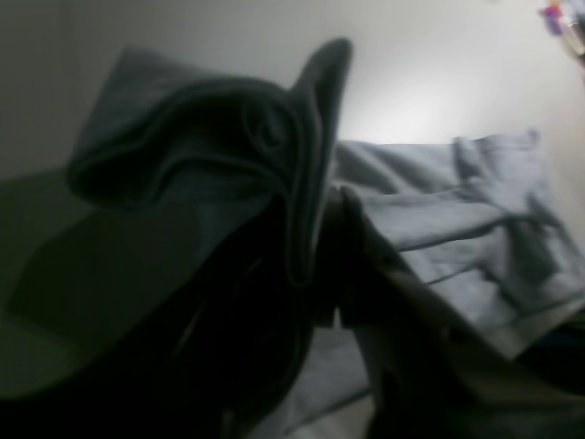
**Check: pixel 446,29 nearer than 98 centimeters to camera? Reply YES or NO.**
YES

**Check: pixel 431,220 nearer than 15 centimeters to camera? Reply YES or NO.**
NO

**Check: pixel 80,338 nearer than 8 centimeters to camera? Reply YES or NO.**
NO

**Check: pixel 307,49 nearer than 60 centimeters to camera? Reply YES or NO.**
YES

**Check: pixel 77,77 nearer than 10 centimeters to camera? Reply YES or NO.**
NO

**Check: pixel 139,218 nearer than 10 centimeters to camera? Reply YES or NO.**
NO

